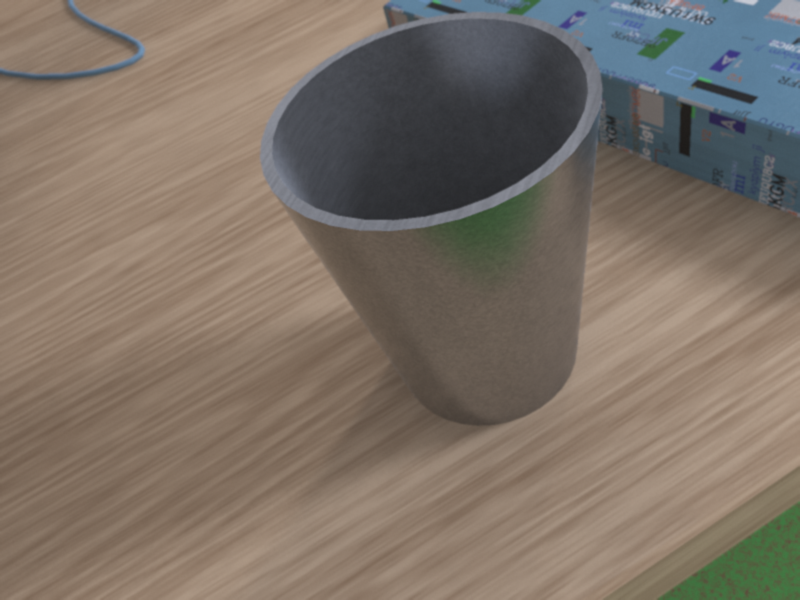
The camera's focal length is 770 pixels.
Question: Distance between the point at <511, 371> and the cup @ <437, 150> please
No need to be exact.
Answer: 7 centimeters

Question: What's the distance to the cup @ <437, 150> from the camera position? No need to be exact.
Answer: 23 centimeters

Question: Where along the depth axis is the point at <782, 17>, counting from the camera? No need to be exact.
Answer: 27 centimeters

Question: How distant is the point at <782, 17> from the point at <377, 74>? No need to be exact.
Answer: 16 centimeters

Question: Work out which of the point at <565, 370> and the point at <730, 176> is closer to the camera.
Answer: The point at <565, 370>

Question: Tell me the distance from the viewpoint to the point at <377, 74>. No need to be exact.
Answer: 21 centimeters

Question: i need the depth for the point at <511, 371>
No need to be exact.
Answer: 20 centimeters

Question: How far into the scene is the point at <723, 72>, counting from the camera? No need to be exact.
Answer: 26 centimeters

